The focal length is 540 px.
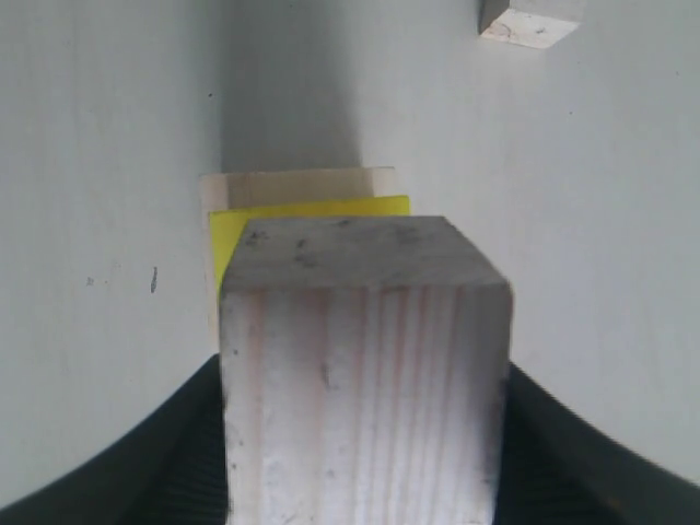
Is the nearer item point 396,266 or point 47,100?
point 396,266

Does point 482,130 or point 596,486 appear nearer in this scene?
point 596,486

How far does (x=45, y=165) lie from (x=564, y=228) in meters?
0.290

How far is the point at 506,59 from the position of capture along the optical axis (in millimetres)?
311

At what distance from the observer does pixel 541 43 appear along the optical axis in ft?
0.997

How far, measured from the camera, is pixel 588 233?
0.319m

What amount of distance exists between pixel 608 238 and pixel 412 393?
0.277 metres

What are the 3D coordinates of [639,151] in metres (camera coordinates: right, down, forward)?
(0.172, -0.053, 0.321)

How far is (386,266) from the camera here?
89 millimetres

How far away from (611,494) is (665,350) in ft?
1.011

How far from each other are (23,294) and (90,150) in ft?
0.275

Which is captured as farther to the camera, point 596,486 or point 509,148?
point 509,148

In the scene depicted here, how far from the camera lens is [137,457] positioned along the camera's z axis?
0.246 ft

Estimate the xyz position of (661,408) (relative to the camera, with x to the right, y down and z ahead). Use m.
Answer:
(0.188, 0.100, 0.327)

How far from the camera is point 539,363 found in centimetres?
31.8

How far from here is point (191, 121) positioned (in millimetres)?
294

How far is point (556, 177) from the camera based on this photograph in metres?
0.316

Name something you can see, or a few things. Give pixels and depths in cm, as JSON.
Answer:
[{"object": "medium cube", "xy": [368, 371], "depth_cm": 8.4}, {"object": "yellow cube", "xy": [229, 234], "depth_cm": 15.8}]
